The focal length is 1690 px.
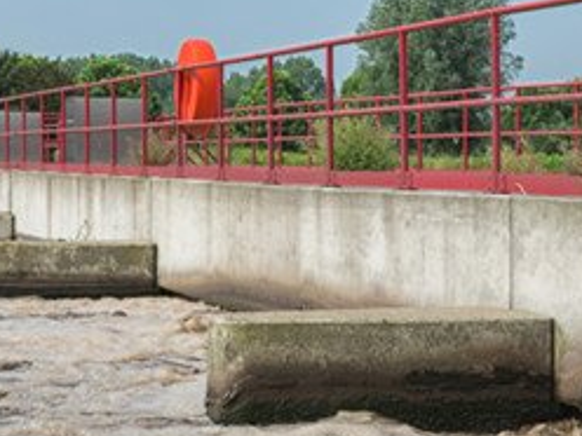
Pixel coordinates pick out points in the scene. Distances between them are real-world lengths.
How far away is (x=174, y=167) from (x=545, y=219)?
9997 millimetres

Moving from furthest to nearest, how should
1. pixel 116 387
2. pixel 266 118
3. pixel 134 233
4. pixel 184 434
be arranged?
pixel 134 233, pixel 266 118, pixel 116 387, pixel 184 434

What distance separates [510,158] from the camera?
12334 millimetres

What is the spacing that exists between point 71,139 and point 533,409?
23556 mm

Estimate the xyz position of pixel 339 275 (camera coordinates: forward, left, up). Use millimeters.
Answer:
(12524, -354, -424)

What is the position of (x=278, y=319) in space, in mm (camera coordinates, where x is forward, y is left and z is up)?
(8935, 66, -536)

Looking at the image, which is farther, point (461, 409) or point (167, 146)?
point (167, 146)

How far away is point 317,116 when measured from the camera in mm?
12997

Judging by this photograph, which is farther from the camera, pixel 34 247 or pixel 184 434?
pixel 34 247

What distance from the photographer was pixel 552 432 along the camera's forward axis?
8.53 meters

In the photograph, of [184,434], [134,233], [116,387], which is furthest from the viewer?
[134,233]

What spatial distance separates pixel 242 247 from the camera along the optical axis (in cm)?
1493

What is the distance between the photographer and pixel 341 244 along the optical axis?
1248 centimetres

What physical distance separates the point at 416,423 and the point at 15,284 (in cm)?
882

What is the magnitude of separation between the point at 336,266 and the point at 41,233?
12.2 m

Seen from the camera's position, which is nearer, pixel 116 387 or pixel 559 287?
pixel 559 287

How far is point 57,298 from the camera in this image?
55.4 ft

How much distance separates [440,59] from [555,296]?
6178 cm

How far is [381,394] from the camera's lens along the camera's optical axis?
8815 millimetres

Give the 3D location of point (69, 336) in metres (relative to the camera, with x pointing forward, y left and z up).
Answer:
(13.50, 1.72, -0.93)

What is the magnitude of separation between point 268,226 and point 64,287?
3393 mm

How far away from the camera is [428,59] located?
69.9 metres

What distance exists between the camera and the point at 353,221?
12247 millimetres
